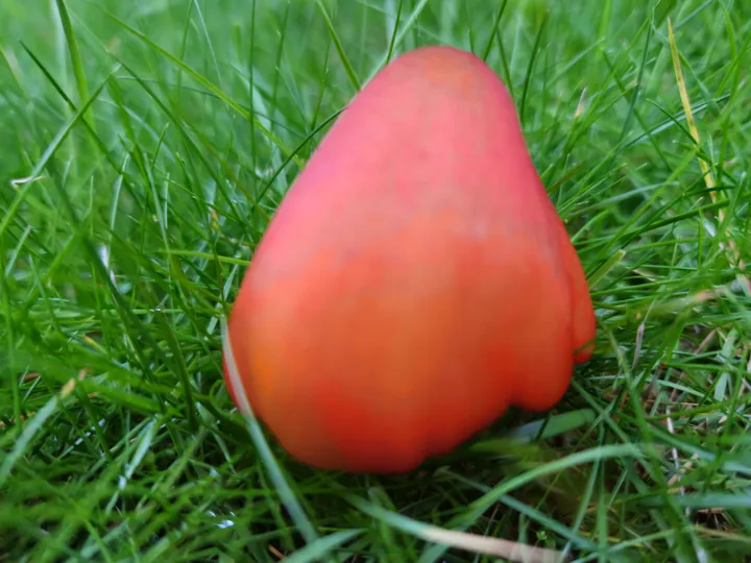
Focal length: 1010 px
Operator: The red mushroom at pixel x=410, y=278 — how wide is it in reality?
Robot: About 3.8 centimeters.
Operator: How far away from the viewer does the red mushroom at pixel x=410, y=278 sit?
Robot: About 8.8 centimeters.
